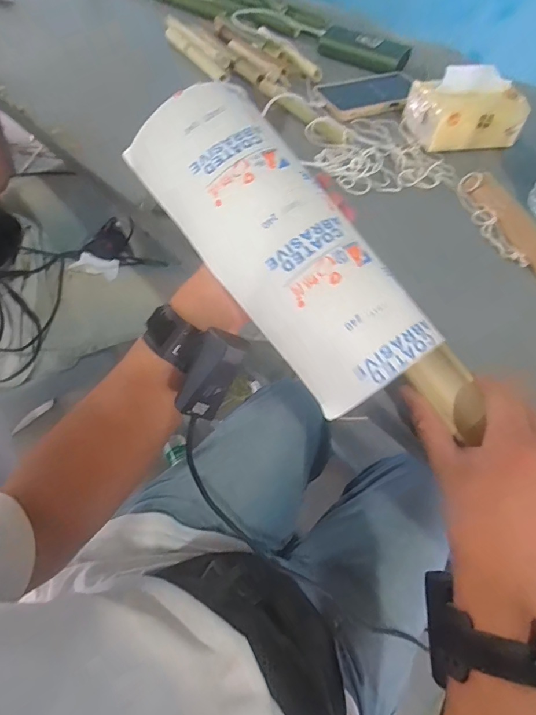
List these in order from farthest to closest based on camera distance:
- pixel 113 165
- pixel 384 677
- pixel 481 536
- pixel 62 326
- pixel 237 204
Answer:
pixel 113 165
pixel 62 326
pixel 384 677
pixel 237 204
pixel 481 536

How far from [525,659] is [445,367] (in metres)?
0.179

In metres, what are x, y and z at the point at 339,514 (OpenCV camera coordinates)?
(0.101, 0.222, 0.585)

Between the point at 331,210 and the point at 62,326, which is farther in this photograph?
the point at 62,326

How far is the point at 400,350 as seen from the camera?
27.0 centimetres

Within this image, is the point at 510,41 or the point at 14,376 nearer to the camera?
the point at 14,376

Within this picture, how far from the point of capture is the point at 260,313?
0.299 metres

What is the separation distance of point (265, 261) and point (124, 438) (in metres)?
0.180

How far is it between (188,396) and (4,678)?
0.589 feet

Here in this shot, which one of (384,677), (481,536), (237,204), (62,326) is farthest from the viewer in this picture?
(62,326)

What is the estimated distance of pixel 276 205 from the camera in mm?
301

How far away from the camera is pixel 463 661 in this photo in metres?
0.243

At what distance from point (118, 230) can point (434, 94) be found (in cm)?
71.3

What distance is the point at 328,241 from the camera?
293mm

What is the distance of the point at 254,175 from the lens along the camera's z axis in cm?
30.8

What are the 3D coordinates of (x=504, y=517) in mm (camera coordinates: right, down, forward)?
(141, 95, 247)

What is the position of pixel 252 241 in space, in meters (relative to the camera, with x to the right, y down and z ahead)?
(-0.011, -0.084, 0.301)

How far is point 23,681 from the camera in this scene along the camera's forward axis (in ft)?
0.644

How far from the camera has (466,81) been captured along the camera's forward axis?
0.509 metres

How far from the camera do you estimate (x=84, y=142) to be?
999 mm

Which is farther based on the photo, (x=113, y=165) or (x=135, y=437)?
(x=113, y=165)

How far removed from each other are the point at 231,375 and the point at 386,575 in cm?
35.1

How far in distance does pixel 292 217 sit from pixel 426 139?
35.2 cm
